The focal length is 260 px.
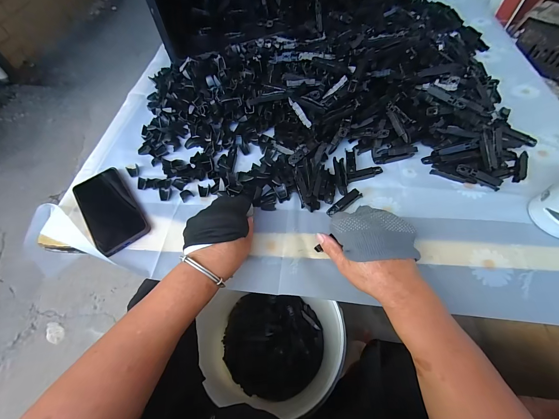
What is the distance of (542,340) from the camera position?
0.54 meters

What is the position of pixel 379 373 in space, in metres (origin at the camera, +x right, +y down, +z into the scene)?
(0.157, 0.257, 0.402)

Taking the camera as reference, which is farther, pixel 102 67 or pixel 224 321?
pixel 102 67

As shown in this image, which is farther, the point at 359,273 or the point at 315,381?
the point at 315,381

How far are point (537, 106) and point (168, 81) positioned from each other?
0.72 metres

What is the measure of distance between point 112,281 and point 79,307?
116 millimetres

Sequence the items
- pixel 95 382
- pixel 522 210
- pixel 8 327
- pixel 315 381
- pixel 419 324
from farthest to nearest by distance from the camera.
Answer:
1. pixel 8 327
2. pixel 315 381
3. pixel 522 210
4. pixel 419 324
5. pixel 95 382

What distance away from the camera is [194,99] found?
0.52 metres

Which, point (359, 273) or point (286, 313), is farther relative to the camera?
point (286, 313)

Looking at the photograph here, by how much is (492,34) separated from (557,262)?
22.88 inches

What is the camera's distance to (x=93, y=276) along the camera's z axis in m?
0.84

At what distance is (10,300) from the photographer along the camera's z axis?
2.691 feet

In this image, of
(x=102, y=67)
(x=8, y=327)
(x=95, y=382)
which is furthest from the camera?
(x=102, y=67)

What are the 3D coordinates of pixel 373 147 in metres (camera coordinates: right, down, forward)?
(0.159, -0.105, 0.436)

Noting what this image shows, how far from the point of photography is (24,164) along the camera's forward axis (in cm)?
112.5

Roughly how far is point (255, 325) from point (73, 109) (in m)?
1.42

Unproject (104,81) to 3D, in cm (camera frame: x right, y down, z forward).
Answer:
(-94.2, -69.1, 138.1)

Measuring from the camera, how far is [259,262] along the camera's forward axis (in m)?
0.36

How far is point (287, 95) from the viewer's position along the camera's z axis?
17.61 inches

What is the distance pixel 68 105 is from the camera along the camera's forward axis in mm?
1307

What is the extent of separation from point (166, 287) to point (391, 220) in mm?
269

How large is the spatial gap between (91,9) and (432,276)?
256.6cm

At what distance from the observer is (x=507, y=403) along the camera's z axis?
9.51 inches
